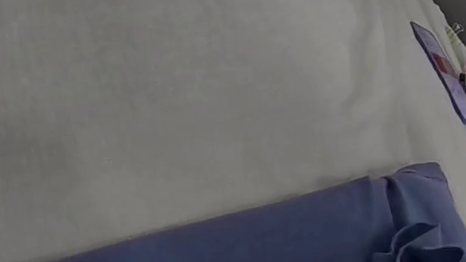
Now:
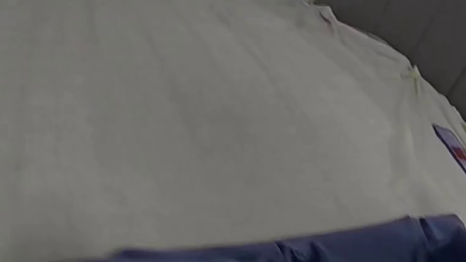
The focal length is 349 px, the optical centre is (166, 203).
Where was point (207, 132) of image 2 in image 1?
[17, 29]
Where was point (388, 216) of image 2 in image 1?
[336, 163]
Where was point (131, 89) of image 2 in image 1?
out of view
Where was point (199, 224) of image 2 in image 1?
out of view
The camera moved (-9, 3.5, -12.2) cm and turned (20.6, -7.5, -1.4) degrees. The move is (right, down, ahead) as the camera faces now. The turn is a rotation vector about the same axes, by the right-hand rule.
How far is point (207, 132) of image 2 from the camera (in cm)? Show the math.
Match in image 1: (17, 29)
Lens distortion: too large to triangulate
Depth by eye ≈ 31.0 cm
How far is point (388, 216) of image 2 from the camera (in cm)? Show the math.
Match in image 1: (336, 163)
Lens distortion: too large to triangulate
Depth by eye ≈ 30.5 cm
